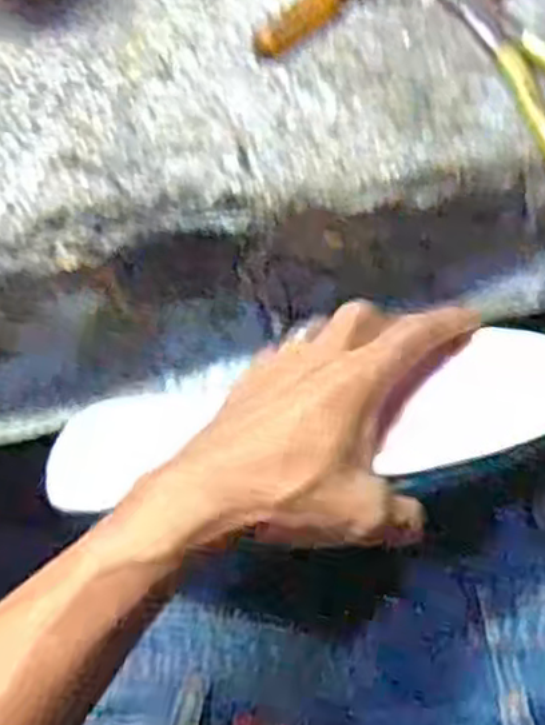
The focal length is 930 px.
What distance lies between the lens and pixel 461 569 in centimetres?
54.3

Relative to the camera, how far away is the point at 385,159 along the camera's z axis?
0.48 m

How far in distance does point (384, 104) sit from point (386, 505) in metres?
0.22

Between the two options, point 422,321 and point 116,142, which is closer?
point 422,321

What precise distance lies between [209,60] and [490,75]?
0.16 metres

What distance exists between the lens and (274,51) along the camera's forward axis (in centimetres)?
51.5

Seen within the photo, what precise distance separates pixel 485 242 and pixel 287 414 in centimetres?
19.0

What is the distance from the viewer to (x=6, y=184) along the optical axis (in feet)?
1.68

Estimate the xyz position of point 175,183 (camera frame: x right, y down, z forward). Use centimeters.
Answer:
(-5.2, -9.6, 49.4)

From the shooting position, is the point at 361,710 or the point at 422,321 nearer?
the point at 422,321

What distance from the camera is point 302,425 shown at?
1.403 ft

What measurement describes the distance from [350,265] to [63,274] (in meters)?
0.16

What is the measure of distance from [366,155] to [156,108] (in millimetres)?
125

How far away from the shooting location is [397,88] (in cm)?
50.5

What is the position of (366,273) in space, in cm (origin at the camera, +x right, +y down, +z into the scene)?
(5.6, -5.3, 54.9)

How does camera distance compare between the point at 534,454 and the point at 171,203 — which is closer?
the point at 171,203

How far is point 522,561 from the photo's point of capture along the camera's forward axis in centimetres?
52.6

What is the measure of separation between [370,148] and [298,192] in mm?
46

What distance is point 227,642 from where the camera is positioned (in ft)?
1.80

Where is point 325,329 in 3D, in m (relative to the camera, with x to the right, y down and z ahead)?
(0.028, -0.018, 0.489)

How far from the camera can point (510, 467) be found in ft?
1.81
